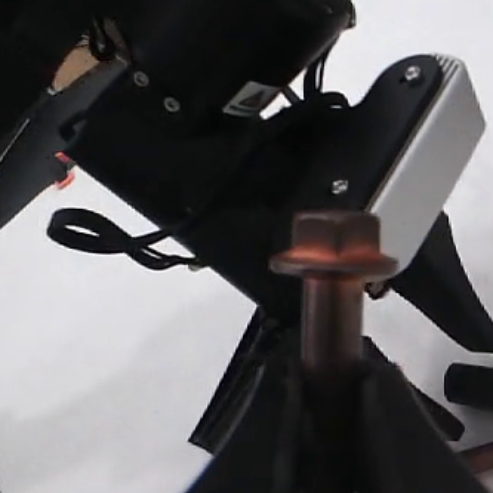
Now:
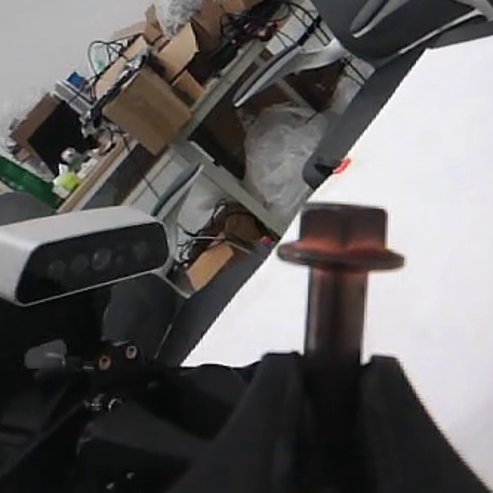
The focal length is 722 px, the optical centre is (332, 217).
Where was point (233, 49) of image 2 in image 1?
out of view
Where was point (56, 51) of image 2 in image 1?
out of view
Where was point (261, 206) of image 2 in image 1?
hidden
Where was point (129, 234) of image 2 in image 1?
moved
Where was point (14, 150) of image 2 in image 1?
out of view
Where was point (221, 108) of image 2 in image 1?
out of view
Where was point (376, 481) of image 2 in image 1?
on the gripper
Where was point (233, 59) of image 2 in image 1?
out of view
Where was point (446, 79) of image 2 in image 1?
out of view
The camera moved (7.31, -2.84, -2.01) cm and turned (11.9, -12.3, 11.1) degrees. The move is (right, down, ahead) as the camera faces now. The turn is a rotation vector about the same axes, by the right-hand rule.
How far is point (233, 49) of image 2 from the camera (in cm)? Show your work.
Match in image 1: out of view, so can't triangulate
Estimated depth ≈ 208.1 cm
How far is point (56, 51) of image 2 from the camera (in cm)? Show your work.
Match in image 1: out of view, so can't triangulate
Estimated depth ≈ 293.6 cm
